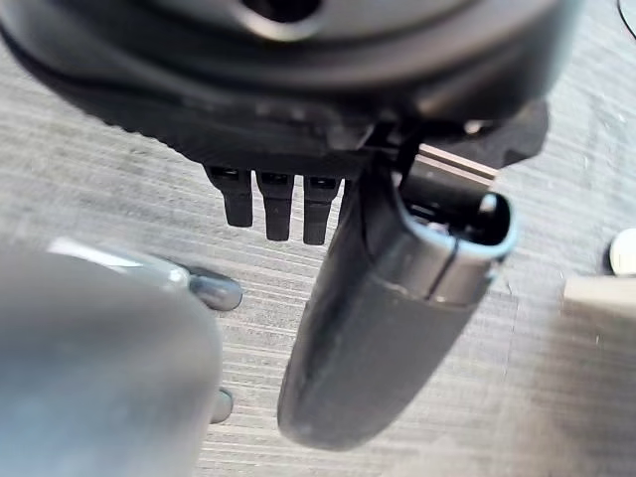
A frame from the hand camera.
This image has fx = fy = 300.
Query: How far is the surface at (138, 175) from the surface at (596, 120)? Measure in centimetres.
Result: Just about 105.1 centimetres.
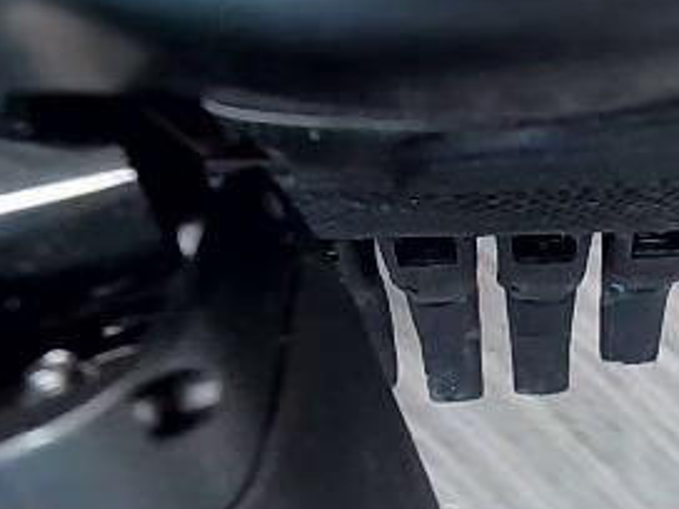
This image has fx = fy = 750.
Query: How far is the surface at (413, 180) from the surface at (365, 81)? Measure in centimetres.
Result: Just about 2.3 centimetres.
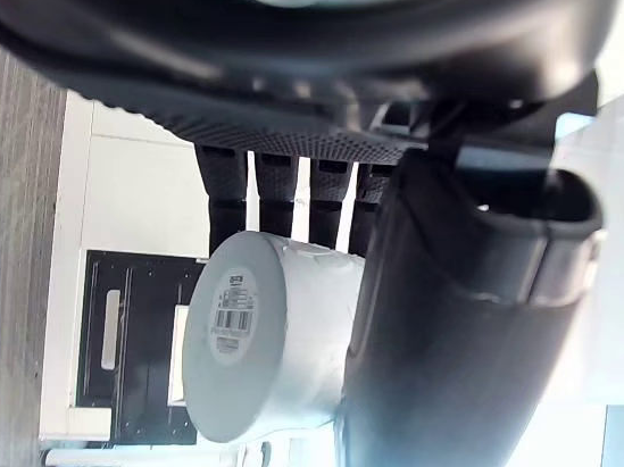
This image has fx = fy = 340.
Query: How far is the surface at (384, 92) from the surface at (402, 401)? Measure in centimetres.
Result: Just about 5.1 centimetres.
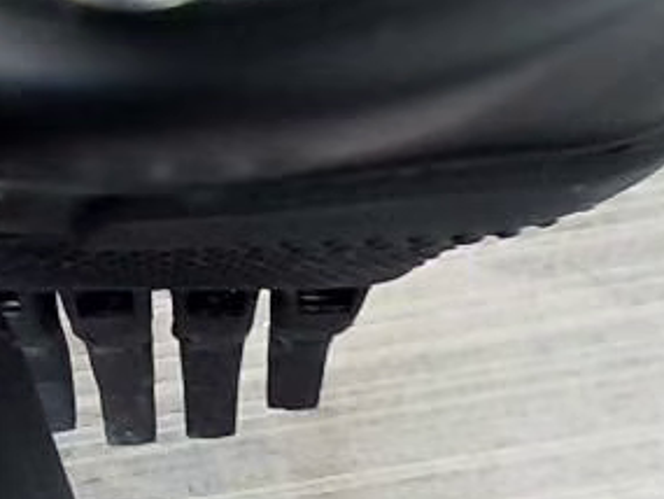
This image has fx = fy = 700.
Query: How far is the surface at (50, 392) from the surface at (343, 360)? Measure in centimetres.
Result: Just about 49.9 centimetres.
